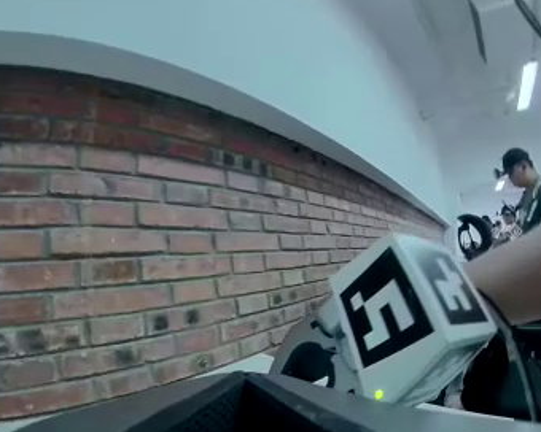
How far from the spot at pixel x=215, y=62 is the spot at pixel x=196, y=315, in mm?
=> It's about 590 mm.
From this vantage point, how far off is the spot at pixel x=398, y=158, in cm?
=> I'd estimate 150.0 cm.
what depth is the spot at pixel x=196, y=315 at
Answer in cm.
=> Approximately 50.7 cm.
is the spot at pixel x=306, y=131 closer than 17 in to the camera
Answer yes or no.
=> no
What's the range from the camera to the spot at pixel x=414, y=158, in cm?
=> 193.2 cm.
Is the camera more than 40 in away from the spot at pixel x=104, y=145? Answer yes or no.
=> no
